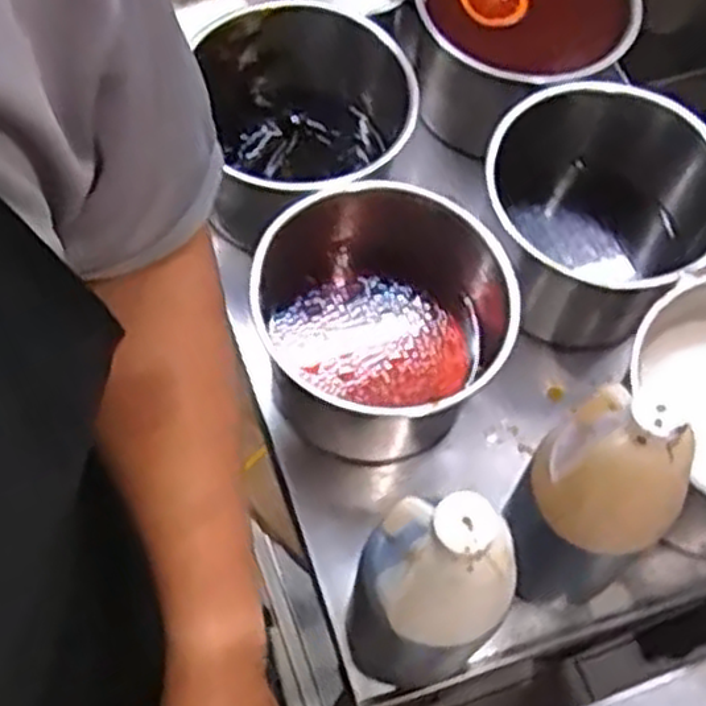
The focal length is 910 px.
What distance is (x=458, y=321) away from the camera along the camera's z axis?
671mm

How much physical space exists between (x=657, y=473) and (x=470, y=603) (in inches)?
4.65

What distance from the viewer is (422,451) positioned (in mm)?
680

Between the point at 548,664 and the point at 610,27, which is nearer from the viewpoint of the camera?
the point at 610,27

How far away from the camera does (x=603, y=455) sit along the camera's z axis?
1.580 ft

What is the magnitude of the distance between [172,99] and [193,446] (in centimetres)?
17.2

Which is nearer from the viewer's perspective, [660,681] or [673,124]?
[660,681]

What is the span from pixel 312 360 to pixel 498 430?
0.148m

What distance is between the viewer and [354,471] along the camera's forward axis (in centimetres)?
69.2

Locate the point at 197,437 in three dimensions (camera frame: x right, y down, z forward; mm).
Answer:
(-79, 43, 459)

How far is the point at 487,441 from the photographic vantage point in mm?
678

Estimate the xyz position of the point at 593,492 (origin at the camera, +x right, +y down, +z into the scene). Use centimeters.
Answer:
(12.9, 7.5, 49.2)

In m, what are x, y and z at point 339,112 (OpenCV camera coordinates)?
(-0.011, -0.197, 0.759)

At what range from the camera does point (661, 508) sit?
48.5cm

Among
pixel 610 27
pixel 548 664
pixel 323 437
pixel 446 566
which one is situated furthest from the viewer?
pixel 548 664

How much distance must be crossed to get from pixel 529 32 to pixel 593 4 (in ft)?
0.182

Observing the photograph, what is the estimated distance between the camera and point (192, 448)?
1.508 feet

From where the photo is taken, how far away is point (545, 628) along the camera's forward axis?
0.649 m

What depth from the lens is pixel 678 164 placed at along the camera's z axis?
0.705 meters

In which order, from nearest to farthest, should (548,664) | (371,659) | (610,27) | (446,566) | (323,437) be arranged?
(446,566) → (371,659) → (323,437) → (610,27) → (548,664)

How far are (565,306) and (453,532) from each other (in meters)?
0.348

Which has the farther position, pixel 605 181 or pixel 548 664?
pixel 548 664
